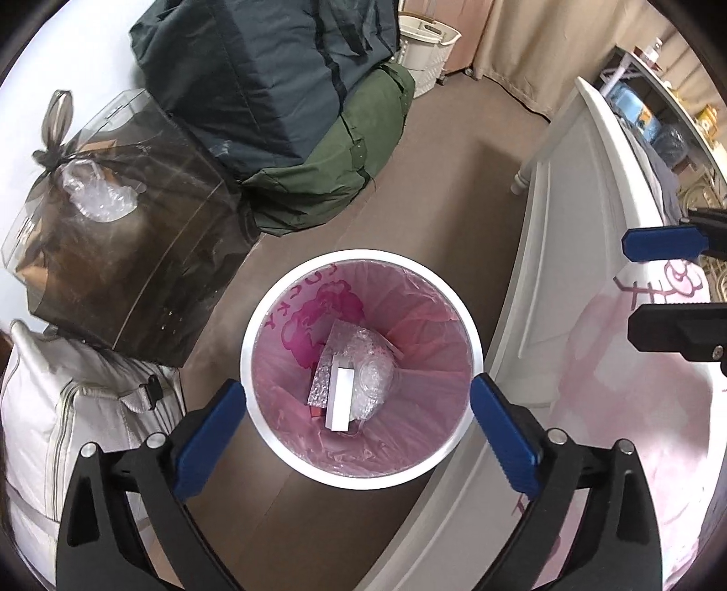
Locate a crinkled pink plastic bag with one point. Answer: (422,400)
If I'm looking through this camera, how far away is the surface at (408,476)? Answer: 23.5 centimetres
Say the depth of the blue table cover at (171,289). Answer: I can't see the blue table cover here.
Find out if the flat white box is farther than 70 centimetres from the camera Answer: Nope
